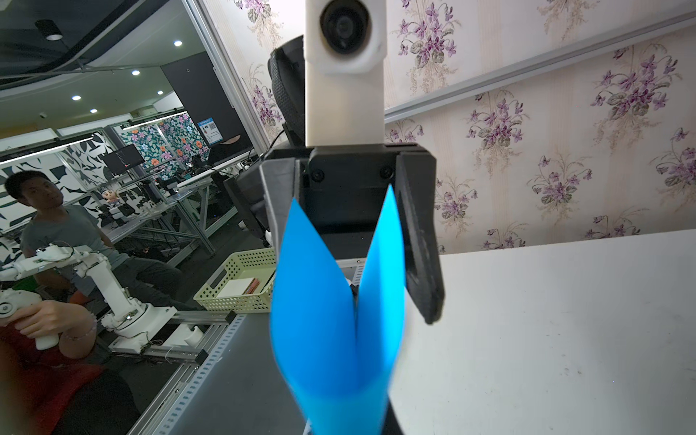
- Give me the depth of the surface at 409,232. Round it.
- 10 cm
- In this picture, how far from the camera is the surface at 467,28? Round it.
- 48 cm
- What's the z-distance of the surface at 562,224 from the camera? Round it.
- 62 cm
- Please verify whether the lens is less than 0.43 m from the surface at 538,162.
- no
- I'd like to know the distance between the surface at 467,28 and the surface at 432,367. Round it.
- 61 cm
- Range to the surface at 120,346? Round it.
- 78 cm
